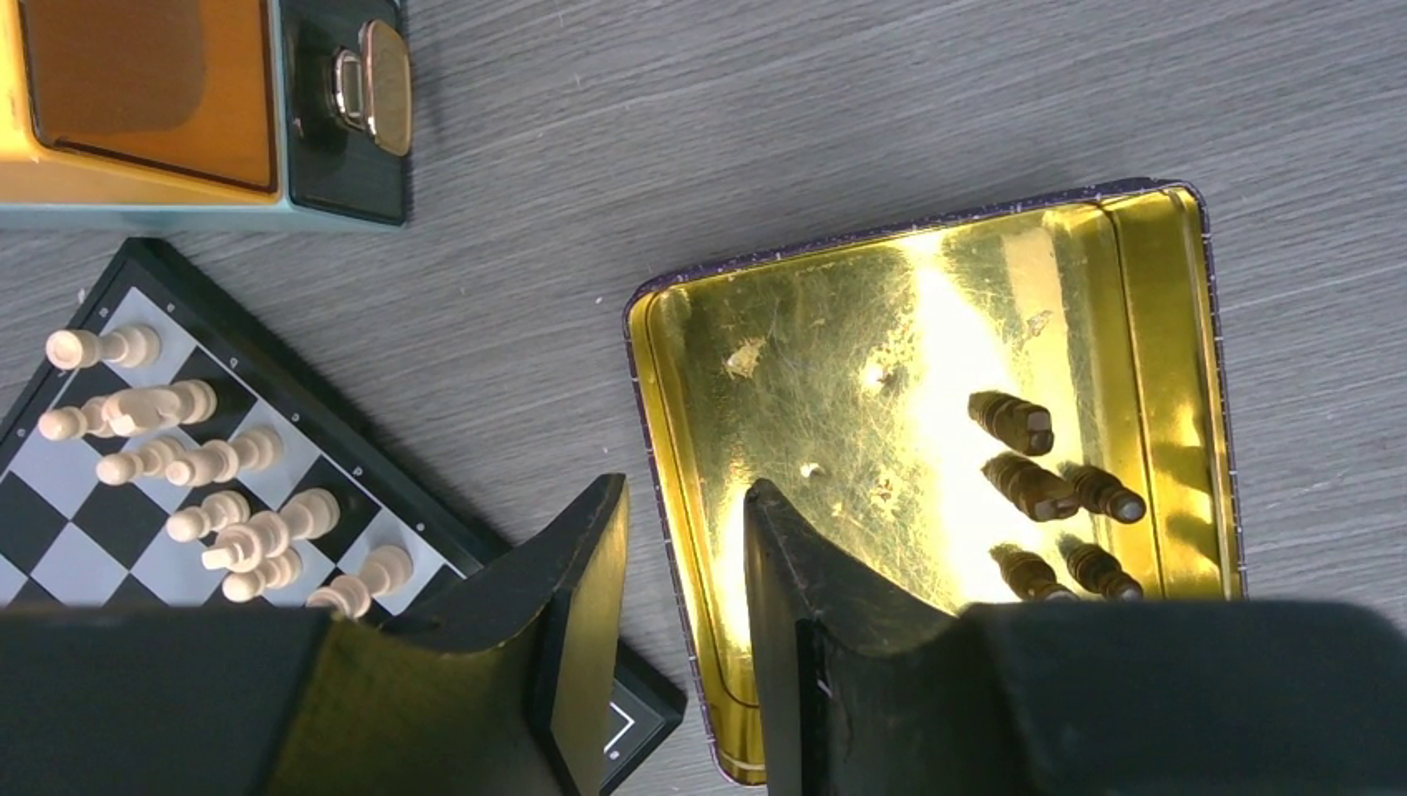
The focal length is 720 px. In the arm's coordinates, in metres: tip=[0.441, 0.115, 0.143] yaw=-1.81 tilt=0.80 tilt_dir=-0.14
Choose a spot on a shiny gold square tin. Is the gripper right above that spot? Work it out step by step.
Shiny gold square tin: pixel (818, 349)
Going straight down, the gripper lands at: (719, 429)
Gap right in the image ≈ 0.037 m
Gap up in the image ≈ 0.031 m
Image right, in the arm's axes = (cos(yaw), sin(yaw)) = (cos(-1.81), sin(-1.81)) = (-0.237, -0.972)
Image up, in the arm's axes = (-sin(yaw), cos(yaw)) = (0.972, -0.237)
Move = gap right · image right + gap up · image up = 0.037 · (-0.237, -0.972) + 0.031 · (0.972, -0.237) = (0.021, -0.043) m
Target = tip + move = (0.441, 0.115) + (0.021, -0.043) = (0.462, 0.072) m
Length of the move = √(0.021² + (-0.043)²) = 0.048 m
Lined up (within 0.02 m)? 0.048 ≥ 0.02, so no
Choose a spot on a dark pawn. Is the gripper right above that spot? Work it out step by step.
Dark pawn: pixel (1009, 415)
Going straight down, the gripper lands at: (719, 429)
Gap right in the image ≈ 0.098 m
Gap up in the image ≈ 0.008 m
Image right, in the arm's axes = (cos(yaw), sin(yaw)) = (cos(-1.81), sin(-1.81)) = (-0.237, -0.972)
Image up, in the arm's axes = (-sin(yaw), cos(yaw)) = (0.972, -0.237)
Move = gap right · image right + gap up · image up = 0.098 · (-0.237, -0.972) + 0.008 · (0.972, -0.237) = (-0.015, -0.097) m
Target = tip + move = (0.441, 0.115) + (-0.015, -0.097) = (0.426, 0.018) m
Length of the move = √((-0.015)² + (-0.097)²) = 0.098 m
Lined up (within 0.02 m)? 0.098 ≥ 0.02, so no
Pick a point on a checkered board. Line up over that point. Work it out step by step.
Checkered board: pixel (90, 554)
Going straight down, the gripper lands at: (719, 429)
Gap right in the image ≈ -0.254 m
Gap up in the image ≈ -0.052 m
Image right, in the arm's axes = (cos(yaw), sin(yaw)) = (cos(-1.81), sin(-1.81)) = (-0.237, -0.972)
Image up, in the arm's axes = (-sin(yaw), cos(yaw)) = (0.972, -0.237)
Move = gap right · image right + gap up · image up = -0.254 · (-0.237, -0.972) + (-0.052) · (0.972, -0.237) = (0.010, 0.259) m
Target = tip + move = (0.441, 0.115) + (0.010, 0.259) = (0.451, 0.374) m
Length of the move = √(0.010² + 0.259²) = 0.259 m
Lined up to begin with (within 0.02 m)? 0.259 ≥ 0.02, so no
